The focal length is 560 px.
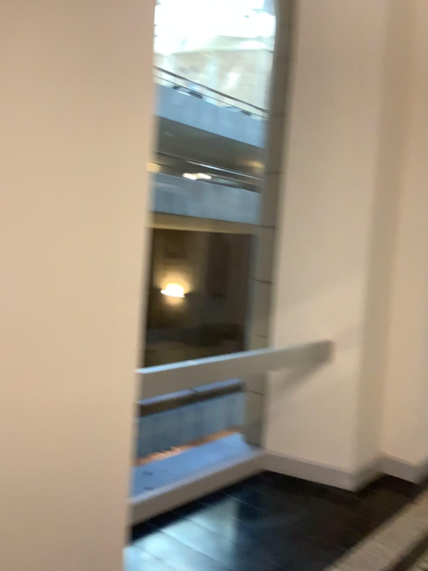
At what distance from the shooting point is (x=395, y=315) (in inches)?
157

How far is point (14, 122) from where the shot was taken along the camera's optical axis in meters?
1.74

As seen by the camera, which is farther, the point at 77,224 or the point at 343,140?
the point at 343,140

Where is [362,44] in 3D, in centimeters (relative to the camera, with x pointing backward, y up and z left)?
(-361, 159, -97)

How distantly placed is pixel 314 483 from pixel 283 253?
1.56m

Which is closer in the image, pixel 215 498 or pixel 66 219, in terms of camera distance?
pixel 66 219

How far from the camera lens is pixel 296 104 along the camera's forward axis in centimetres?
382

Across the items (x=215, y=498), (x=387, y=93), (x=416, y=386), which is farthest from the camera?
(x=416, y=386)

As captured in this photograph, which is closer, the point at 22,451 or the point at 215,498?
the point at 22,451

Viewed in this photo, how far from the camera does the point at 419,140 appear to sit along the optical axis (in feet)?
12.7

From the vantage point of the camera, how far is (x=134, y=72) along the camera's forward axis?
2070 millimetres

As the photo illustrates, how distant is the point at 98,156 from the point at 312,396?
248 cm

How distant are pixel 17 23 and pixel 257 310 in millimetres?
2716

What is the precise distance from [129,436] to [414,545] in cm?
181

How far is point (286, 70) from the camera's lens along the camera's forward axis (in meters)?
3.82

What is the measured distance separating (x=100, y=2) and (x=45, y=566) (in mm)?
1983

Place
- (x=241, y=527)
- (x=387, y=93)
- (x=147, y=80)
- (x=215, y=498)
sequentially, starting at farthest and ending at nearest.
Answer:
(x=387, y=93)
(x=215, y=498)
(x=241, y=527)
(x=147, y=80)

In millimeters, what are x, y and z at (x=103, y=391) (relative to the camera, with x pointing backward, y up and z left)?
(-2115, -396, 414)

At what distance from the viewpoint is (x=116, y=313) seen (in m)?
2.12

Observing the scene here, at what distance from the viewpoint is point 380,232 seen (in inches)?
153

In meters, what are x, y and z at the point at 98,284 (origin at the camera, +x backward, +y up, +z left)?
(-2.04, 0.00, 0.42)

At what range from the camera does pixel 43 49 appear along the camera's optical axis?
1.78 meters

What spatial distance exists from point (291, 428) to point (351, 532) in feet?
2.97
